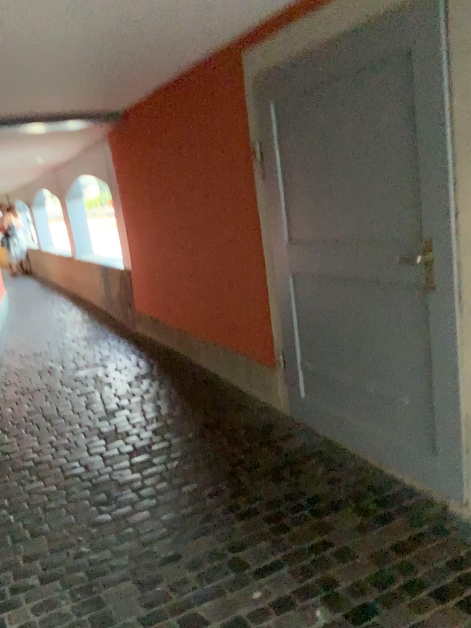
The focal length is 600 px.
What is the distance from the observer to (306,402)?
3.27 metres

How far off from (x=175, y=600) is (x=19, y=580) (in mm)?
643

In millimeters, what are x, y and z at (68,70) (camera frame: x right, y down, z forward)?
(-921, -1340, 3313)

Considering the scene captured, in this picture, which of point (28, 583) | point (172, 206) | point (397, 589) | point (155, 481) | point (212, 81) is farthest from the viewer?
point (172, 206)

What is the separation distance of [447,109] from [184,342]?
129 inches

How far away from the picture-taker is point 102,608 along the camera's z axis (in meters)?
2.06

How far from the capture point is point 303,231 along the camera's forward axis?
3003 millimetres

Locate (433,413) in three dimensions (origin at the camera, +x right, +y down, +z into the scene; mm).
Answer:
(793, 398, 2398)

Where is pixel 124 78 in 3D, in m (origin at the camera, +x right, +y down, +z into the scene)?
(-0.69, -1.46, 3.75)

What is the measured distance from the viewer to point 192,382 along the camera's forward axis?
14.3ft

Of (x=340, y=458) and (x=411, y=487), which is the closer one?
(x=411, y=487)

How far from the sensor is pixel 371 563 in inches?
84.7

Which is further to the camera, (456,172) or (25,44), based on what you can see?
(25,44)

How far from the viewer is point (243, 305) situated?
3.82 meters

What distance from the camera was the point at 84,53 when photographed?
9.85ft

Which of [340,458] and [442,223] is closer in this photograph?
[442,223]

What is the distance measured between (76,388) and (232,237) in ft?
5.61

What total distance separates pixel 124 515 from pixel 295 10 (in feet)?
7.83

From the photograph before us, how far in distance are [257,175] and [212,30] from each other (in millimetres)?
753

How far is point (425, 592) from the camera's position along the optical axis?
1.98 m

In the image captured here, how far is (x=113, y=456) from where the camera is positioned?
329 centimetres

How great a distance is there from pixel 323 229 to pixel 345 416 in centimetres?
93

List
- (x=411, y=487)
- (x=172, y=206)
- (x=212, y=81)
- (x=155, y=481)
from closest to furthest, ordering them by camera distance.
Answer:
(x=411, y=487), (x=155, y=481), (x=212, y=81), (x=172, y=206)
